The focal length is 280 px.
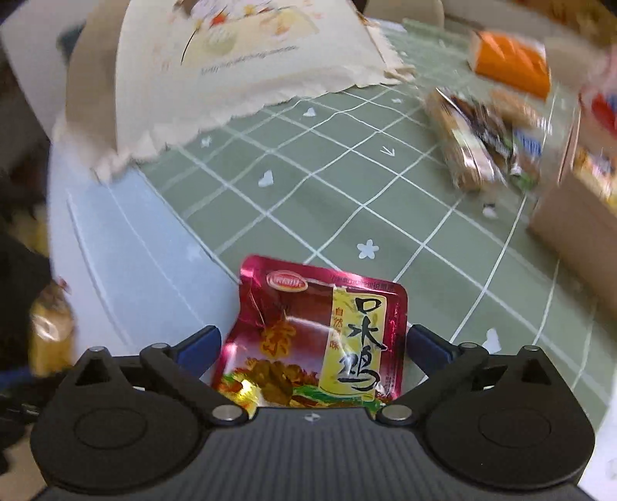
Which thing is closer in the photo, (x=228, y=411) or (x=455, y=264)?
(x=228, y=411)

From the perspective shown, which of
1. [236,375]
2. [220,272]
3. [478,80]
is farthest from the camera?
[478,80]

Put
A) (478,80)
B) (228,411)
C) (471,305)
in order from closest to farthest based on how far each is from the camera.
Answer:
(228,411), (471,305), (478,80)

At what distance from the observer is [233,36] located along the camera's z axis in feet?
0.82

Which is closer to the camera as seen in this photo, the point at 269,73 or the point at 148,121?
the point at 148,121

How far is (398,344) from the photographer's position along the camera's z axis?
0.12 m

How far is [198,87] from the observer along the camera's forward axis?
26.2 cm

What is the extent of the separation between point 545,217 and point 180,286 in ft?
0.89

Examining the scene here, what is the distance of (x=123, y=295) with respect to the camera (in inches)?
6.91

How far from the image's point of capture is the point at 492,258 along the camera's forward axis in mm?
174

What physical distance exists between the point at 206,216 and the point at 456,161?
19.9cm

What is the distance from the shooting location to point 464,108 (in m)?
0.23

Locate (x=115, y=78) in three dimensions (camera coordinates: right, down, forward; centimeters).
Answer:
(-22.2, -20.5, 21.7)

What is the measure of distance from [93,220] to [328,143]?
239 millimetres

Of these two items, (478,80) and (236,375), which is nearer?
(236,375)

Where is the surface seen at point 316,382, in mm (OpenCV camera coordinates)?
(2, 53, 116)

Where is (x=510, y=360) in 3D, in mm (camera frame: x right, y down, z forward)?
(64, 33, 73)

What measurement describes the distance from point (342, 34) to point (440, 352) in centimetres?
37.9

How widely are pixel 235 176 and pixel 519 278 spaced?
0.23 metres

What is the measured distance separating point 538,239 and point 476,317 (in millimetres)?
101

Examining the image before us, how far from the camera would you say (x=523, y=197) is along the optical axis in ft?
0.68

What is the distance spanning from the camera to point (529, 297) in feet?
0.51

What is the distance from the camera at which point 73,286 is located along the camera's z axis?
0.18 metres
